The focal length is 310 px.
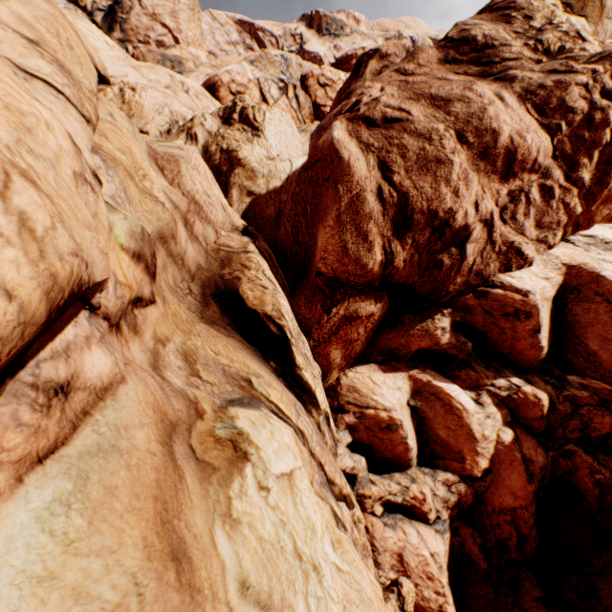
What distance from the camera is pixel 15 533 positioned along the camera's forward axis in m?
2.82

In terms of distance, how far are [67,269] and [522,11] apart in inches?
853

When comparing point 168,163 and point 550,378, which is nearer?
point 550,378

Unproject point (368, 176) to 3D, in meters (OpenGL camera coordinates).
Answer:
(2.31, 4.79, -11.30)

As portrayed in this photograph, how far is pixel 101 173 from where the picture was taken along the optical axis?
7.65 metres

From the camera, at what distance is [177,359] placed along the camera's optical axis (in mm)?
6699

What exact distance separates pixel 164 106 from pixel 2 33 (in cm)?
1714

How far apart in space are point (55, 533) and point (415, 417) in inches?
455

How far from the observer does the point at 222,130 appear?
21.7 metres

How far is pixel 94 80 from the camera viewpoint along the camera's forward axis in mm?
8383

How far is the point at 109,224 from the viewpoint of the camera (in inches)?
239

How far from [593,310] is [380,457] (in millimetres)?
9309

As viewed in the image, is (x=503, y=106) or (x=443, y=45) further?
(x=443, y=45)

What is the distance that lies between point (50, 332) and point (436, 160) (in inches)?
478

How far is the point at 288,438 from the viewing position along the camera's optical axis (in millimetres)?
6172

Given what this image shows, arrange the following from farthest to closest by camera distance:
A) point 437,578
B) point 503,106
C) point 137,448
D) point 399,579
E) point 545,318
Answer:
point 503,106 → point 545,318 → point 437,578 → point 399,579 → point 137,448

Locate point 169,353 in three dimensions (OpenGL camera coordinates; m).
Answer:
(-2.95, -1.02, -6.62)

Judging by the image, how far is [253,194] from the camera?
21391mm

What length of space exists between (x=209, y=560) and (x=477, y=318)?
1184 cm

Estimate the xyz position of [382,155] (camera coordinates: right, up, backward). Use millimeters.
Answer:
(2847, 5641, -11461)

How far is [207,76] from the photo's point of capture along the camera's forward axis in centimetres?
4109

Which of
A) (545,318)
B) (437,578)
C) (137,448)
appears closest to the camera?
(137,448)

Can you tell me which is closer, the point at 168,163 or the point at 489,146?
the point at 489,146
